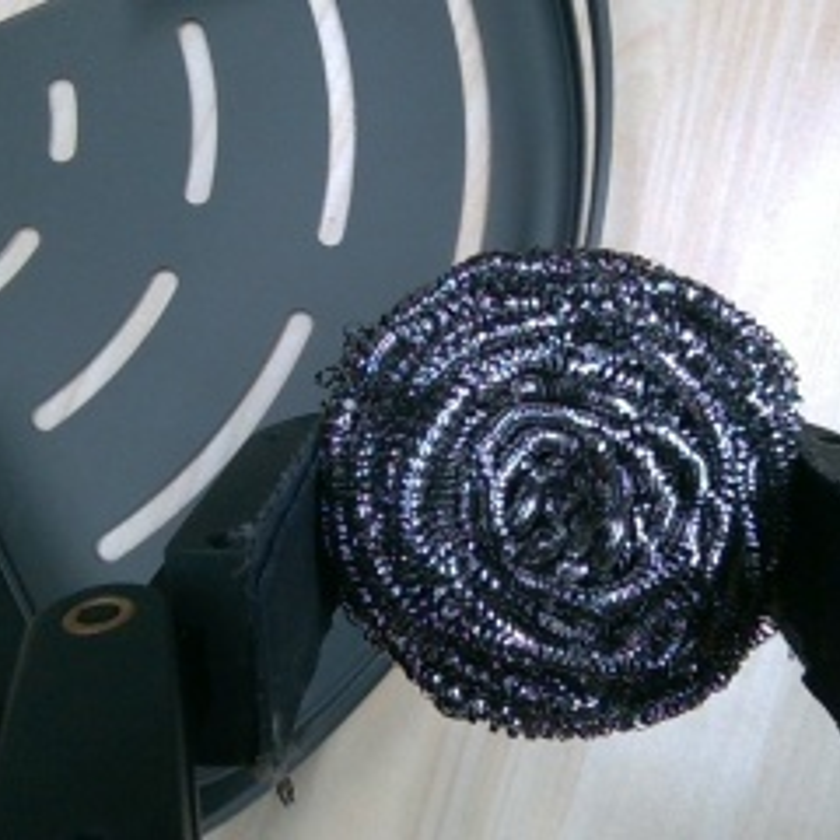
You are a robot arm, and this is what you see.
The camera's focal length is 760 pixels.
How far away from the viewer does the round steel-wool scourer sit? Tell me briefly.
0.083 meters, roughly.
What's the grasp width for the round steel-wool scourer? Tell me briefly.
Somewhere near 0.053 meters.
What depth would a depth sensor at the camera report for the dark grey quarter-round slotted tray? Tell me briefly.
Roughly 0.208 meters.
